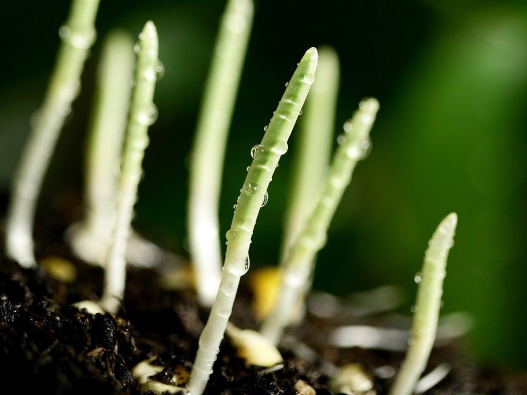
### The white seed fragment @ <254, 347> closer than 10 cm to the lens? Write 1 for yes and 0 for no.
1

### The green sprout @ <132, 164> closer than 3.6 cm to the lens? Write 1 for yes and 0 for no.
0

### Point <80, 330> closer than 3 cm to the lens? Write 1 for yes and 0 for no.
0

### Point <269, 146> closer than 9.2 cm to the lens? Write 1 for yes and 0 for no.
1

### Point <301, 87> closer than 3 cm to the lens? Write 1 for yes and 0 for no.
0

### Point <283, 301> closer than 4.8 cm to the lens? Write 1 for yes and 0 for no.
0

